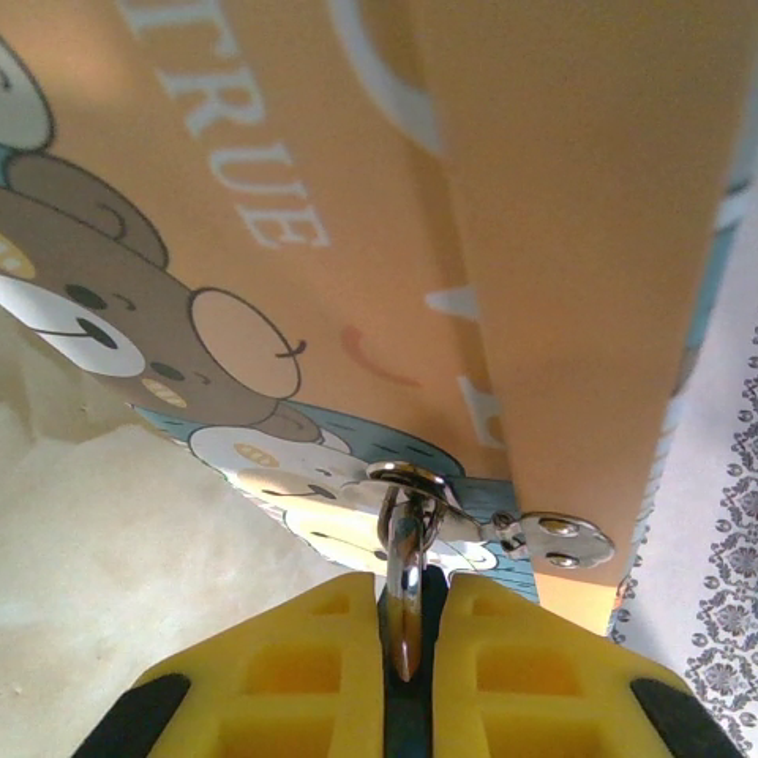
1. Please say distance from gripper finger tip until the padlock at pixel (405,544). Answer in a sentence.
The gap between the jaw tips and the padlock at pixel (405,544) is about 2.3 cm.
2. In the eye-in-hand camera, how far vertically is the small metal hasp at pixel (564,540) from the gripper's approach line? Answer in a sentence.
Seen from the wrist camera, the small metal hasp at pixel (564,540) sits off the gripper axis vertically, at 1.7 cm up.
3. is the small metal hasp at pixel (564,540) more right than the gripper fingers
Yes
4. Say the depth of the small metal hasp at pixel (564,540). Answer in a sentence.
The z-distance from the camera to the small metal hasp at pixel (564,540) is 8.3 cm.
